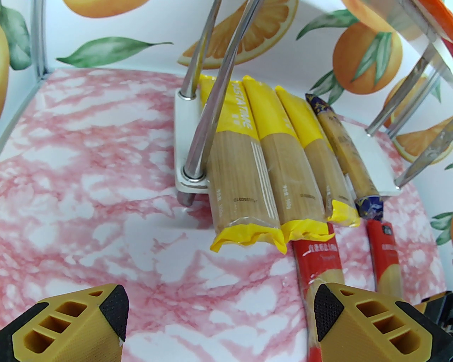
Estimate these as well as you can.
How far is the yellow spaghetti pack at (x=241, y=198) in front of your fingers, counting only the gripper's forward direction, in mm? 144 millimetres along the approach axis.
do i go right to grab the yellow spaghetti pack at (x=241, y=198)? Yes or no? yes
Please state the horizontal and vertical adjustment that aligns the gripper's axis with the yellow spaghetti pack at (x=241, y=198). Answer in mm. You'd move 33 millimetres right and 41 millimetres down.
